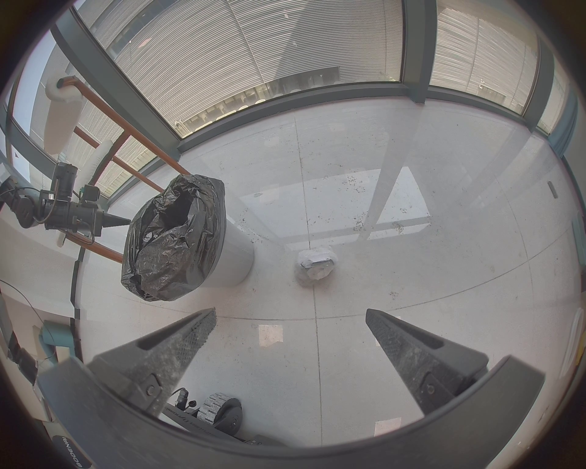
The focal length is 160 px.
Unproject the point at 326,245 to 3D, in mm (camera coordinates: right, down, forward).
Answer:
(94, 27, 407)

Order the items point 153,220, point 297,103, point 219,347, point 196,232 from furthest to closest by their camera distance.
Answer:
point 297,103 > point 219,347 > point 153,220 > point 196,232

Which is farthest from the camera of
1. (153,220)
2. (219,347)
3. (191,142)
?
(191,142)

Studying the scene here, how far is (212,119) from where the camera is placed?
0.76 meters

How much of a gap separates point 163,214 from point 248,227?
0.26 metres

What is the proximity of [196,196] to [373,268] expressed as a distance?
1.351 ft

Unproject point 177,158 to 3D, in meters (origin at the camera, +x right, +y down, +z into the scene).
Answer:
(-0.726, -0.498, 0.829)

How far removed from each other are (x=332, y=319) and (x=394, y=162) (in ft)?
1.67

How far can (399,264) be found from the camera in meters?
0.34

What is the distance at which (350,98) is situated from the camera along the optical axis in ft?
2.00

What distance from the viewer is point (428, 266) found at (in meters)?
0.31

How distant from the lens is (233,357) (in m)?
0.36

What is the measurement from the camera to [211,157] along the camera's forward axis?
0.72 meters

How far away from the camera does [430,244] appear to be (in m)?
0.33

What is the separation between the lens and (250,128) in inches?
28.28

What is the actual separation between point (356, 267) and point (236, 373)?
44.3 centimetres

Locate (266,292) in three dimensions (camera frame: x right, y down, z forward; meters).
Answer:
(-0.063, 0.152, 0.408)

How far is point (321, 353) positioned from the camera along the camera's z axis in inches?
12.60

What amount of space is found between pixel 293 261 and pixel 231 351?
1.040 ft

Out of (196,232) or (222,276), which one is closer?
(196,232)

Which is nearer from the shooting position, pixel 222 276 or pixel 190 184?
pixel 190 184

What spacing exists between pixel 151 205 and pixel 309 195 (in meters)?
0.42

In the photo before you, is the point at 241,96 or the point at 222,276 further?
the point at 241,96
